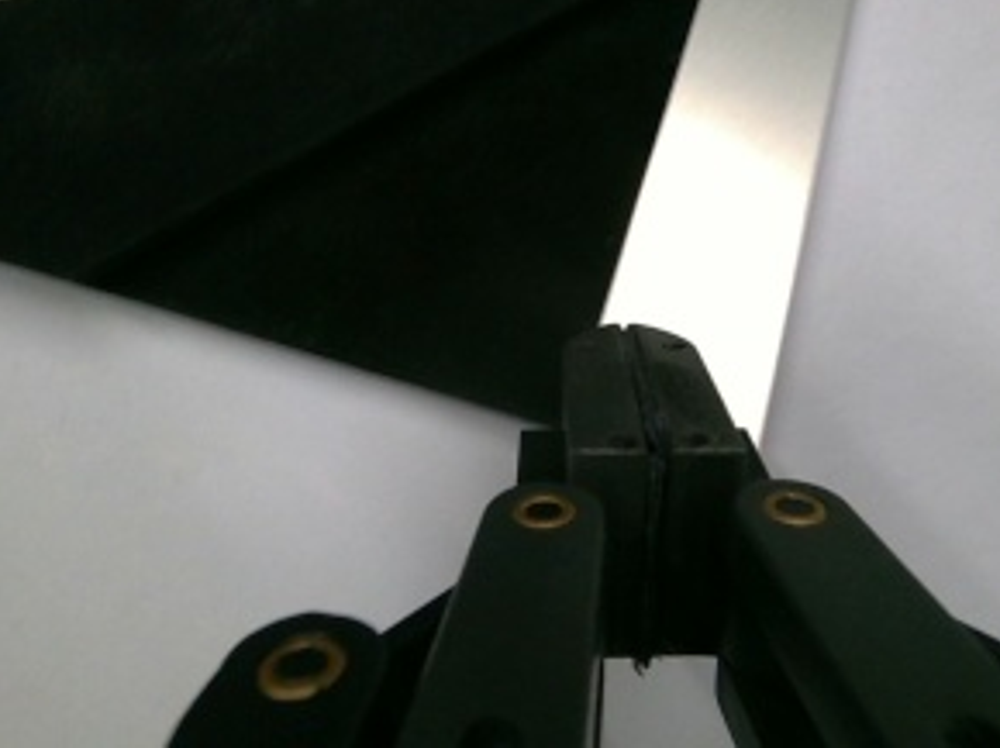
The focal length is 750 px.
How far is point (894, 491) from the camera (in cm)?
11.7
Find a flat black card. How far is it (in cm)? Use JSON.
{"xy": [350, 143], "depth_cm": 11.6}
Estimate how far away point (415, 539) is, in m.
0.12
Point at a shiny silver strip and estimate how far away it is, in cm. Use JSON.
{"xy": [736, 163], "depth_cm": 13.9}
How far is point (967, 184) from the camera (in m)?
0.14
